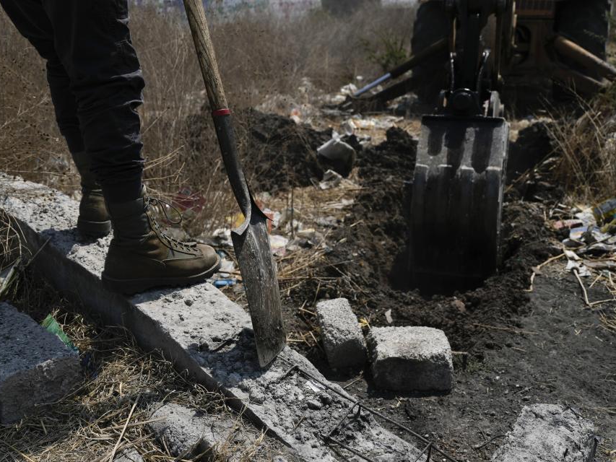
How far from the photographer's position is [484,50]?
144 inches

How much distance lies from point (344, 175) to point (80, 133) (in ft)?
9.37

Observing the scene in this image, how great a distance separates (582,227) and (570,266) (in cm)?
54

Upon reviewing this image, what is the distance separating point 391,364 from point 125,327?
1098mm

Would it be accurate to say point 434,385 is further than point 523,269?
No

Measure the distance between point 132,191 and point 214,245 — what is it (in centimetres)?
138

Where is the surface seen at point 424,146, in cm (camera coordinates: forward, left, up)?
(338, -63, 46)

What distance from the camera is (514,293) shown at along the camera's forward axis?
325 centimetres

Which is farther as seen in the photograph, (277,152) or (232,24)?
(232,24)

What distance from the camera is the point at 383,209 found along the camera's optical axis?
14.5 feet

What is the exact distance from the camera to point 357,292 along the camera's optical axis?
3.27m

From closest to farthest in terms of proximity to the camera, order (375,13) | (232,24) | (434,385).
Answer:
(434,385) < (232,24) < (375,13)

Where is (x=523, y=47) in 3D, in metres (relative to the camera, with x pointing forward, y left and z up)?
(5.98, -2.04, 1.74)

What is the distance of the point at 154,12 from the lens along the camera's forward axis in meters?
4.94

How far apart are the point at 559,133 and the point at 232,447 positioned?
3881 millimetres

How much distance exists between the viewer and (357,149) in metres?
5.64

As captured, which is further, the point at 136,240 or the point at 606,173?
the point at 606,173

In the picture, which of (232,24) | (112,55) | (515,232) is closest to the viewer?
(112,55)

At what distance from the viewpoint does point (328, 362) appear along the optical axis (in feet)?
9.17

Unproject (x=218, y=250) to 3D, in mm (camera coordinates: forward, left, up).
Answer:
(3661, 526, -117)

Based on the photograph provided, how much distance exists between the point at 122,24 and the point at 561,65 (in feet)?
14.8

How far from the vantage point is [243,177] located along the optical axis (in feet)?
7.33

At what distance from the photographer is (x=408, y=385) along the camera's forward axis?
2590mm
